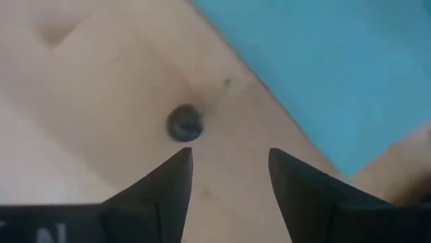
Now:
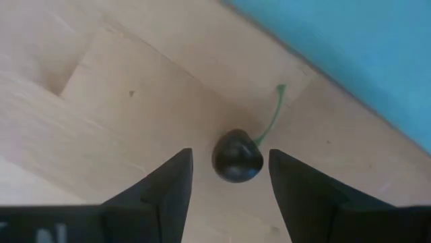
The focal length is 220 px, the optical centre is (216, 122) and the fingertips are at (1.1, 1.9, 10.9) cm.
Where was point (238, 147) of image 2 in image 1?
[185, 116]
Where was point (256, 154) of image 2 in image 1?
[198, 122]
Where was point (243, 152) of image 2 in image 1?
[188, 120]
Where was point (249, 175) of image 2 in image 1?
[191, 138]
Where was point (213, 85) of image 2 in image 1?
[179, 66]
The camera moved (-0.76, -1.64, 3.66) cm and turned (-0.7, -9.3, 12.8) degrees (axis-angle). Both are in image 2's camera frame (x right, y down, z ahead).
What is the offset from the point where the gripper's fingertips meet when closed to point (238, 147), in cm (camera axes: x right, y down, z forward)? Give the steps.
Match in image 1: (185, 116)
Lens distortion: small
With the camera's turn undone = (185, 116) rotated by (0.7, 9.3, -12.8) degrees = (220, 116)
Parallax in y = 116 − 147 = -31 px
Pixels from centre = 116 − 122 = -6 px
Depth = (focal length × move down − pixels from centre × move ahead) ÷ parallax = (220 × (-1.64) − (-6) × 3.66) ÷ (-31) = (-360.8 − (-21.96)) ÷ (-31) = -338.84 ÷ (-31) = 10.9 cm
Right of the camera = (x − centre x) × depth ÷ focal length = (238 − 216) × 10.9 ÷ 220 = 1.1 cm
Down from the camera = (y − centre y) × depth ÷ focal length = (147 − 122) × 10.9 ÷ 220 = 1.2 cm
Offset = (right, down, depth) − fingertips = (1.1, 1.2, 10.9) − (1.1, 1.9, 10.9) = (0.0, -0.7, 0.0) cm
Between the fingers? yes
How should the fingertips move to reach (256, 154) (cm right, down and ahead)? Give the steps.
Match in image 1: (198, 122)
Lens distortion: small
With the camera's turn undone = (198, 122) rotated by (0.7, 9.3, -12.8) degrees = (234, 119)
Parallax in y = 119 − 154 = -35 px
Pixels from centre = 119 − 122 = -3 px
Depth = (focal length × move down − pixels from centre × move ahead) ÷ parallax = (220 × (-1.64) − (-3) × 3.66) ÷ (-35) = (-360.8 − (-10.98)) ÷ (-35) = -349.82 ÷ (-35) = 10.0 cm
Right of the camera = (x − centre x) × depth ÷ focal length = (256 − 216) × 10.0 ÷ 220 = 1.8 cm
Down from the camera = (y − centre y) × depth ÷ focal length = (154 − 122) × 10.0 ÷ 220 = 1.5 cm
Offset = (right, down, depth) − fingertips = (1.8, 1.5, 10.0) − (1.1, 1.9, 10.9) = (0.7, -0.4, -0.9) cm
Between the fingers? yes
